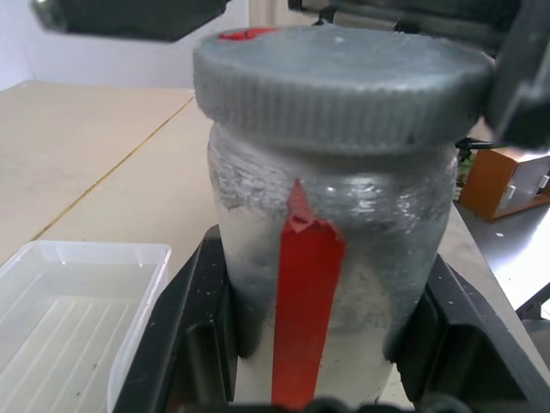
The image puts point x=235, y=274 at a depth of 2.5 in.
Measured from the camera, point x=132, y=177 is 15.4 in away.
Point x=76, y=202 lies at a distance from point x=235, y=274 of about 13.7 in.
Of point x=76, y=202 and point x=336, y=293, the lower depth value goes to point x=336, y=293.
